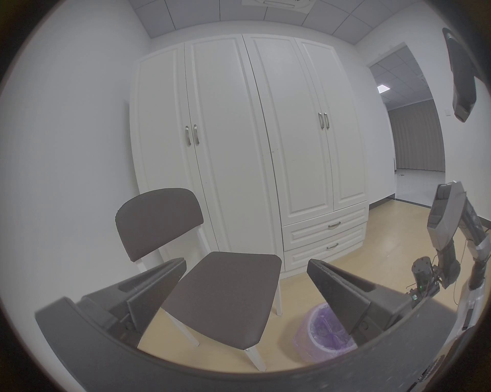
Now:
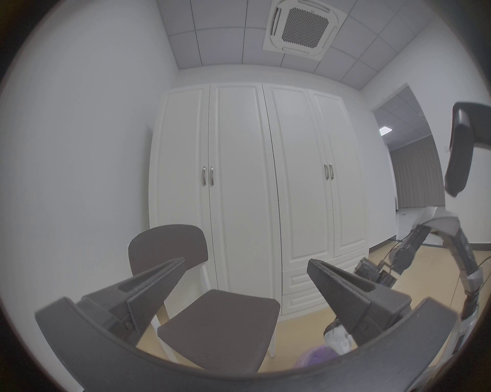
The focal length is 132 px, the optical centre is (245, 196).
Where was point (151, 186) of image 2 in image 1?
[136, 158]
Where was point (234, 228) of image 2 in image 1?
[227, 186]
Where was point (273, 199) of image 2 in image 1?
[265, 151]
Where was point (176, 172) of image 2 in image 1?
[159, 138]
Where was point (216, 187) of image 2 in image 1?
[202, 146]
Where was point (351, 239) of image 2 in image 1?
[350, 192]
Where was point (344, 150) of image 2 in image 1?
[339, 99]
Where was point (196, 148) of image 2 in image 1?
[176, 109]
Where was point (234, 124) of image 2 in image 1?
[215, 78]
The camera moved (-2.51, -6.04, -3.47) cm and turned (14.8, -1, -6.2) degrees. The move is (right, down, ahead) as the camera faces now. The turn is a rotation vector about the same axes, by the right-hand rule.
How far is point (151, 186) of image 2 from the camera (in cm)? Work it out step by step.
In image 1: (136, 158)
Lens distortion: too large to triangulate
Depth ≈ 71.7 cm
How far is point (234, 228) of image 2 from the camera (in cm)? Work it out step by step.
In image 1: (227, 186)
Lens distortion: small
Without the rotation = (227, 186) rotated by (-14.8, 1, 6.2) degrees = (228, 219)
Disparity in y = 219 - 228 = -9 px, too small to triangulate
Depth ≈ 73.8 cm
